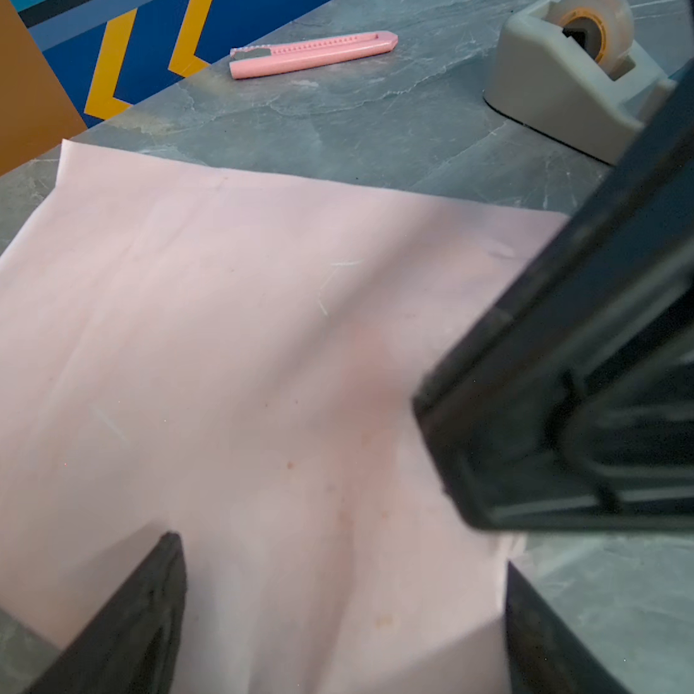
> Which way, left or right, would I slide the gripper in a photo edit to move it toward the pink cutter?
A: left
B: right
A
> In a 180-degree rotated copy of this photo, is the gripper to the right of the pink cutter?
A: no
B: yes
A
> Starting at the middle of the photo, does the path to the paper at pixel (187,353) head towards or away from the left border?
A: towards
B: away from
A
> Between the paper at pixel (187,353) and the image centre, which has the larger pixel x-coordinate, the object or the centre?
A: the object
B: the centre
B
